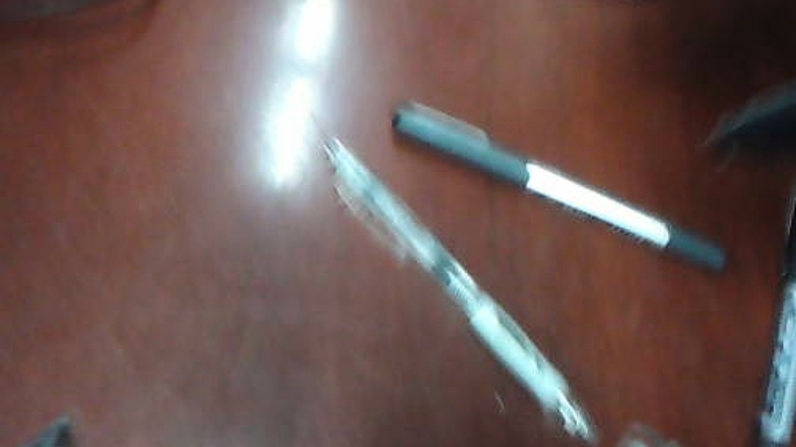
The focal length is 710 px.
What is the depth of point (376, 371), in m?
0.241
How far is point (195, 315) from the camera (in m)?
0.247
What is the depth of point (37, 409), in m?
0.227
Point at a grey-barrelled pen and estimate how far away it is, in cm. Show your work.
Pixel: (433, 128)
Endpoints: (397, 112), (725, 260)
Span in pixels = sqrt((725 - 397)**2 + (260 - 112)**2) = 360 px
True span ~ 13.8 cm
Distance = focal length * true span / span in pixels = 710 * 13.8 / 360 = 27.2 cm
